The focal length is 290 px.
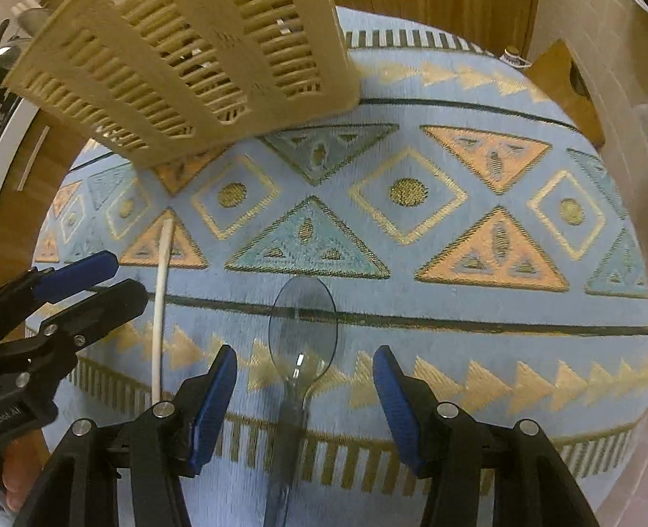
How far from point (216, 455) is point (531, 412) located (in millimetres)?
173

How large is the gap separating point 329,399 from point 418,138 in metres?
0.147

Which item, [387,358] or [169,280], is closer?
[387,358]

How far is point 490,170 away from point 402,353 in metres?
0.109

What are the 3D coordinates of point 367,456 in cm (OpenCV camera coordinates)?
(2.3, 9.3, 12.0)

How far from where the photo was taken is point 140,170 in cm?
19.7

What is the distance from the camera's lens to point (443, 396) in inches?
4.71

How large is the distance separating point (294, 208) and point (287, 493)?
157 mm

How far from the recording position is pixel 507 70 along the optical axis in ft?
0.486

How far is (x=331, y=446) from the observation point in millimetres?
124

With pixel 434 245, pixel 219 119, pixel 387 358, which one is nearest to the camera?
pixel 387 358

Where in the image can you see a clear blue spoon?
[301, 339]

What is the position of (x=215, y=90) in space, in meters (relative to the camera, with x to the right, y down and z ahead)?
(-0.057, -0.095, 0.132)

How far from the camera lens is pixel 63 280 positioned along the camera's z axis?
12.4cm

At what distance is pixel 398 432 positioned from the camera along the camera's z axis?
0.083 metres

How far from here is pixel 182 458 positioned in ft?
0.191

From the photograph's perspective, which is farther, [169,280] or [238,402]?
[169,280]

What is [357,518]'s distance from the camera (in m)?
0.111
